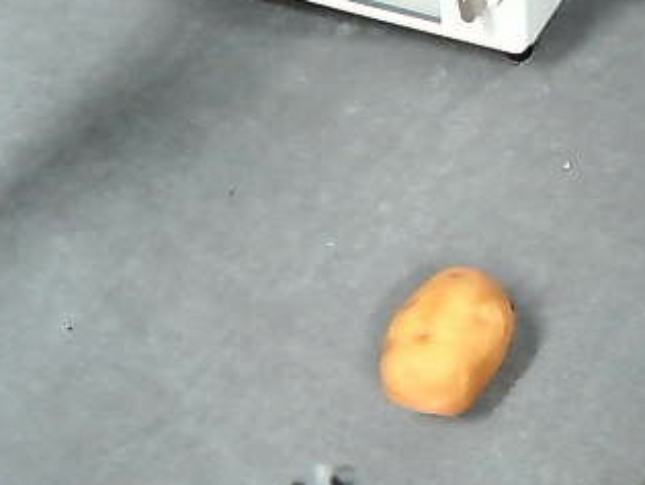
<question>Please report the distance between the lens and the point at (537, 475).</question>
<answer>Around 48.0 centimeters</answer>
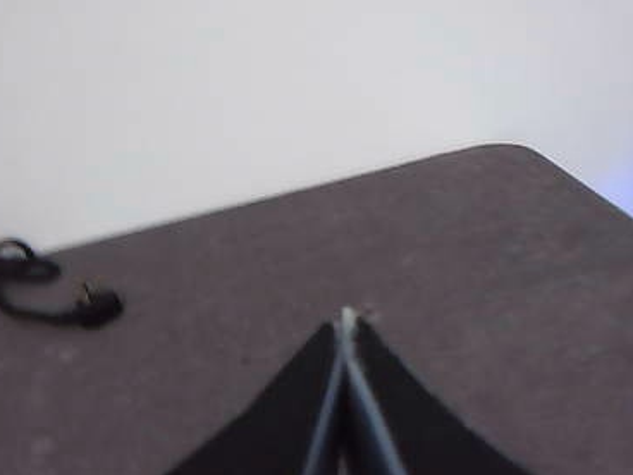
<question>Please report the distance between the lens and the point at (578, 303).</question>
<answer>Around 61.0 centimeters</answer>
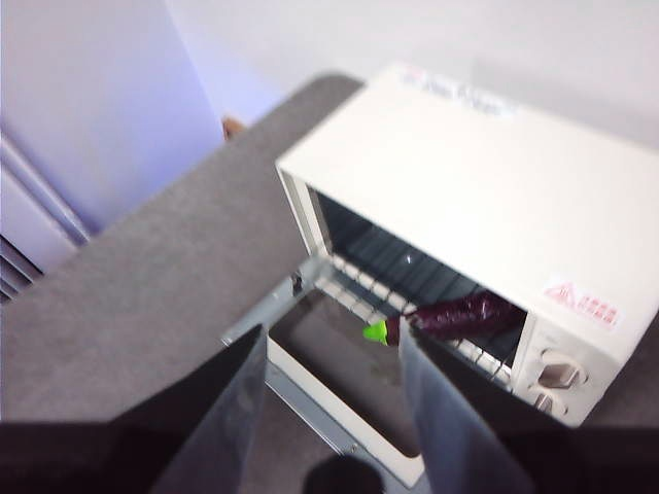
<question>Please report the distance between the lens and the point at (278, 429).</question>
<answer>Around 52.0 centimeters</answer>
